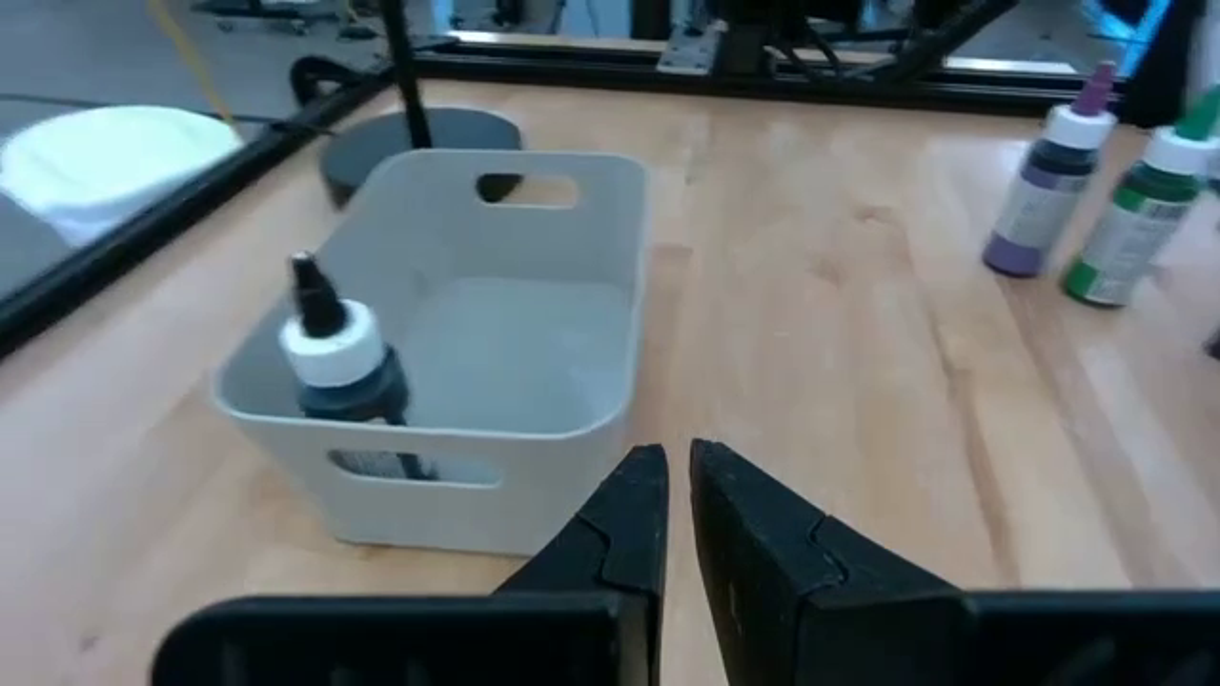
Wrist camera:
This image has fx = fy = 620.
Input: open gripper how much for the dark food coloring bottle at x=1060, y=161? Give it in centimeters.
Output: 3.3 cm.
Input: Distance of the dark food coloring bottle at x=1060, y=161 from the lens? Give it in centimeters.
Output: 33.2 cm.
